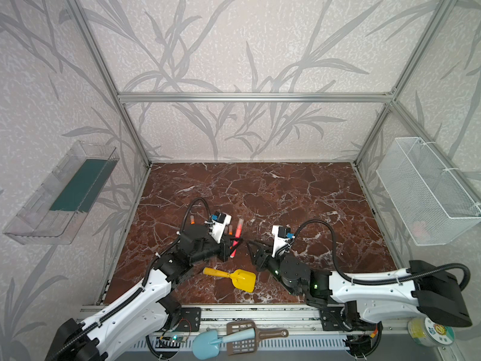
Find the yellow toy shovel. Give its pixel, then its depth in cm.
(243, 279), 82.4 cm
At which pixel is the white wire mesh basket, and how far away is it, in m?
(432, 202), 0.646 m
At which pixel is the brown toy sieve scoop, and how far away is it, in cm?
(250, 345), 71.1 cm
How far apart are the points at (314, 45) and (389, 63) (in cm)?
31.9
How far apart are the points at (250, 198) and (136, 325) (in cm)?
66.6
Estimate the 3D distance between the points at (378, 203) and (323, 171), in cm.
30.4
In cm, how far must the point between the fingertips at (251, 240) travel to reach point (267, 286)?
22.9
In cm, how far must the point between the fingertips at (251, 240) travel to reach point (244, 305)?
25.4
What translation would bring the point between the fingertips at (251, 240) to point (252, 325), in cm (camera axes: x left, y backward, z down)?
-0.3, 0.4, 27.8
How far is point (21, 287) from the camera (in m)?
0.573
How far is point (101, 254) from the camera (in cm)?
89.4
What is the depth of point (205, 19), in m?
0.767
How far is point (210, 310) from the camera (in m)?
0.782
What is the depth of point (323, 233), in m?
0.965
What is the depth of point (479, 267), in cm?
64.1
